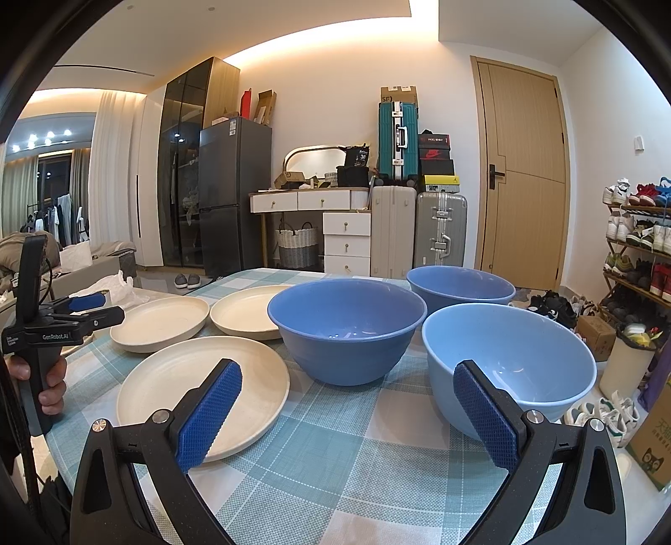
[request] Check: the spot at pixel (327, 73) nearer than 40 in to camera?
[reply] No.
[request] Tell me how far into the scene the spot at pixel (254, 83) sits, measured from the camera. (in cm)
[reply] 218.3 cm.
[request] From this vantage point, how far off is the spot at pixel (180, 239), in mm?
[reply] 2540 mm.
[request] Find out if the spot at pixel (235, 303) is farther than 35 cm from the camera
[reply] Yes.
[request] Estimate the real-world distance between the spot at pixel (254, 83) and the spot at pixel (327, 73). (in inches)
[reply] 37.1 in.
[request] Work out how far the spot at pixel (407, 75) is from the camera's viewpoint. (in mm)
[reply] 1840 mm.
